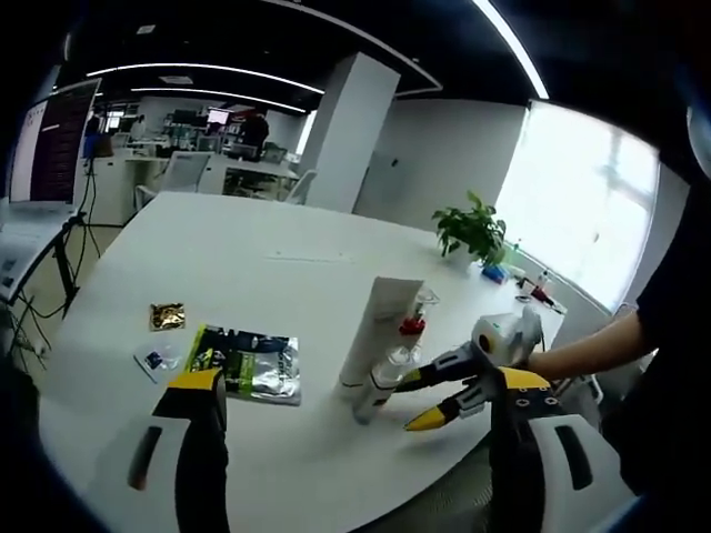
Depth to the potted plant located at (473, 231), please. Approximately 3.2 feet
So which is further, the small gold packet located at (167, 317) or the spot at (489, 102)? The spot at (489, 102)
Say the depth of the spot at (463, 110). Approximately 8.2 feet
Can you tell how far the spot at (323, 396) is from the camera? Approximately 0.9 feet
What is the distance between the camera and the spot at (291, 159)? Approximately 16.5 feet
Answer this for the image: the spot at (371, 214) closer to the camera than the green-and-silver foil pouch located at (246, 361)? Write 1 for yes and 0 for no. 0
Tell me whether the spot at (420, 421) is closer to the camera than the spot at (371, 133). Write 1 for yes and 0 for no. 1
